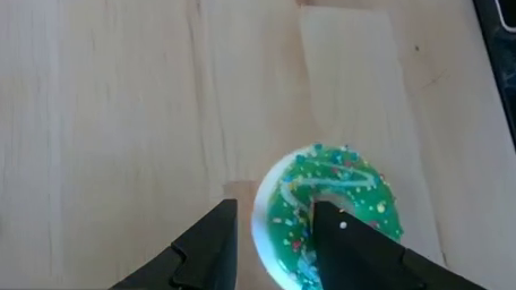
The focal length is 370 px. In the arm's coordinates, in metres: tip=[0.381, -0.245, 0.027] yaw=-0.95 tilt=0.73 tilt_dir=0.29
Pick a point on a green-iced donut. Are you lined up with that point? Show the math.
Green-iced donut: pixel (328, 171)
Going straight down, the gripper lands at: (283, 220)
Gap right in the image ≈ 0.013 m
Gap up in the image ≈ 0.014 m
Image right, in the arm's axes = (cos(yaw), sin(yaw)) = (cos(-0.95), sin(-0.95)) = (0.582, -0.813)
Image up, in the arm's axes = (-sin(yaw), cos(yaw)) = (0.813, 0.582)
Move = gap right * image right + gap up * image up = 0.013 * (0.582, -0.813) + 0.014 * (0.813, 0.582) = (0.019, -0.002) m
New position = tip + move = (0.381, -0.245) + (0.019, -0.002) = (0.400, -0.247) m
Length of the move = sqrt(0.019^2 + (-0.002)^2) = 0.019 m
Lined up (within 0.02 m)? 0.019 < 0.02, so yes
